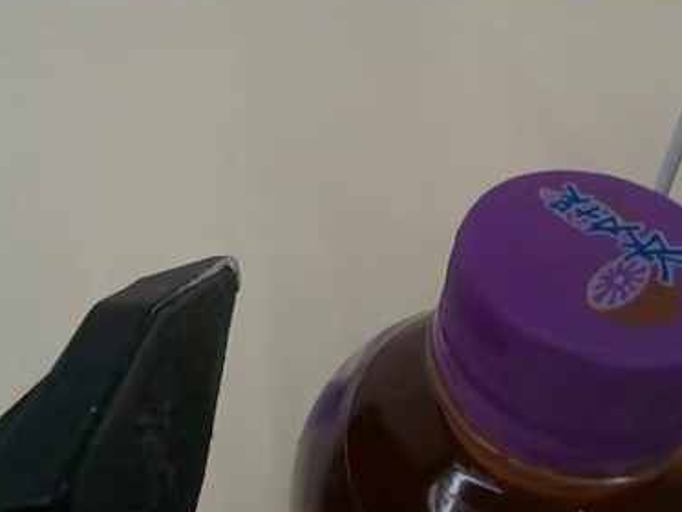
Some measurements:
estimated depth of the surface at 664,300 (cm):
6.0
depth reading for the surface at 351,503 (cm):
8.6
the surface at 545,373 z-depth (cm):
5.9
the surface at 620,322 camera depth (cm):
5.9
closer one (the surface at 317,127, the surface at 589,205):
surface at 589,205
